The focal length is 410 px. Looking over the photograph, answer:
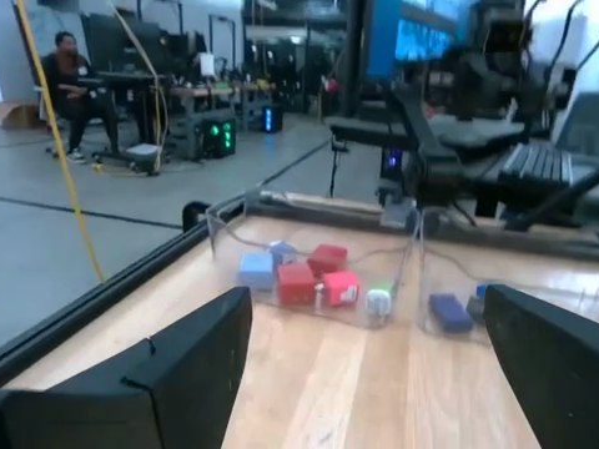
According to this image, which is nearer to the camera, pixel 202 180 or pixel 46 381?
pixel 46 381

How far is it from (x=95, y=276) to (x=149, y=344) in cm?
250.9

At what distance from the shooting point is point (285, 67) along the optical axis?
18.624 feet

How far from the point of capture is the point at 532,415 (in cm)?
8.2

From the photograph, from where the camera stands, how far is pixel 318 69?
18.550 ft

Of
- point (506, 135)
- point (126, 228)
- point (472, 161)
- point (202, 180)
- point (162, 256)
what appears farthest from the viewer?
point (202, 180)

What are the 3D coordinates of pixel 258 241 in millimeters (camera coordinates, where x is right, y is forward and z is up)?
(-68, 697, -29)

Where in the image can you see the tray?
(226, 225)

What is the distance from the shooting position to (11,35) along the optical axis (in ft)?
17.13

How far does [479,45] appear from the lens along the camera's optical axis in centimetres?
51.9

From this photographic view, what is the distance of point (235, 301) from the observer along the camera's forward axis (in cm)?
9.6

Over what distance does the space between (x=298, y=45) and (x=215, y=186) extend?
273.3cm

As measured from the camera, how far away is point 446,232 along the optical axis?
2.369 ft

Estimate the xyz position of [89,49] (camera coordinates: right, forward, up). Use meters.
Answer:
(-2.103, 4.207, 1.762)

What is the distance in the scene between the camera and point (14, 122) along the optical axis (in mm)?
5494

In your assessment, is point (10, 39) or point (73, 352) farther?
point (10, 39)

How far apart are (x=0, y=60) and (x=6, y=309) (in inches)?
180.82

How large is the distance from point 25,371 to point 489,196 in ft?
2.90
